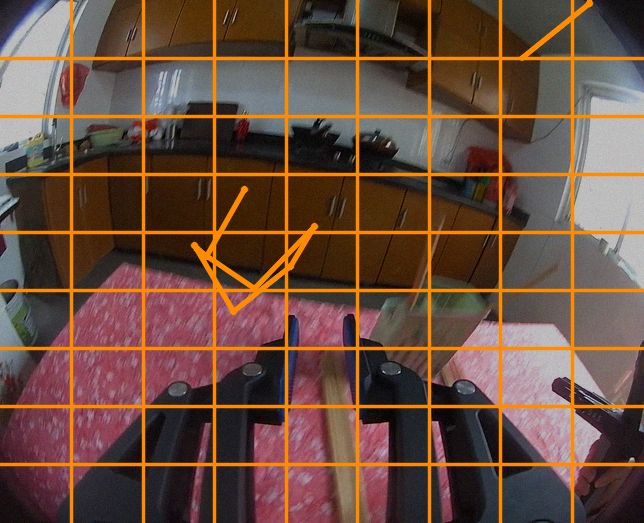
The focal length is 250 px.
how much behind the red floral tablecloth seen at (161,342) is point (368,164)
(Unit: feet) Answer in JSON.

{"value_ft": 3.9}

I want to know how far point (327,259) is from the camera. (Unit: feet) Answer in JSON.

{"value_ft": 5.1}

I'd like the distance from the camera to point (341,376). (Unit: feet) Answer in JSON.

{"value_ft": 1.0}

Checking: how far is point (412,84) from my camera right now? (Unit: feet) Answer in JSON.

{"value_ft": 4.6}

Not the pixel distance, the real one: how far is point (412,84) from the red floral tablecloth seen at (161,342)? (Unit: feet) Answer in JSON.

{"value_ft": 6.7}

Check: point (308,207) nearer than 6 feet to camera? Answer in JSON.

{"value": true}

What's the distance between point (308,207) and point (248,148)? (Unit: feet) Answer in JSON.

{"value_ft": 1.7}

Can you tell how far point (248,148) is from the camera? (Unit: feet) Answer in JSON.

{"value_ft": 4.4}

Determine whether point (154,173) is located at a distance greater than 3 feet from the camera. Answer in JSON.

{"value": true}

